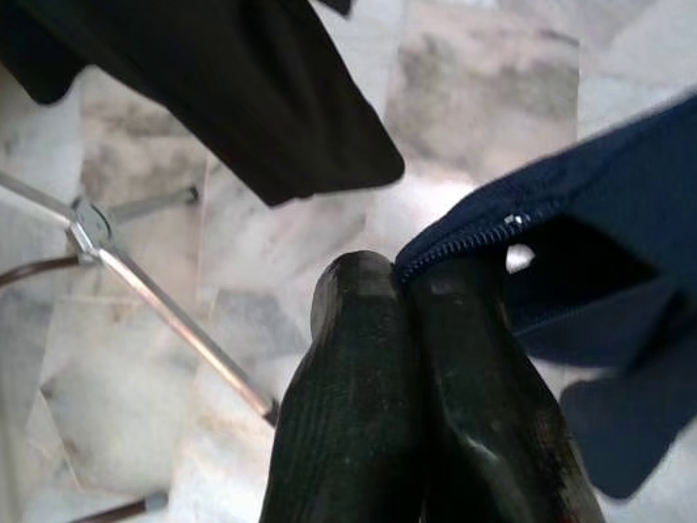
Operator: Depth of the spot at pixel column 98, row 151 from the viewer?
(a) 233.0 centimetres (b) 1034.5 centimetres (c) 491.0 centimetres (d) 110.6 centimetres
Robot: d
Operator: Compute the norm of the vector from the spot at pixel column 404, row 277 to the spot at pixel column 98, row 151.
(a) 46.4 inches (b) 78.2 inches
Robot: a
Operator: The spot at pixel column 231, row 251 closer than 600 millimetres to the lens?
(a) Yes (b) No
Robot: b
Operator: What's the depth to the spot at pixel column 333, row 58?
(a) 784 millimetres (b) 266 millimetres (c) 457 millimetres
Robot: c
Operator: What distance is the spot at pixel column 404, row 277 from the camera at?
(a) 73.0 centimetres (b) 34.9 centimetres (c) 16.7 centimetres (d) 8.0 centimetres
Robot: d
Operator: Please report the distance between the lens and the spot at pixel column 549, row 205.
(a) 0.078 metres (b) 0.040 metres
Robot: a
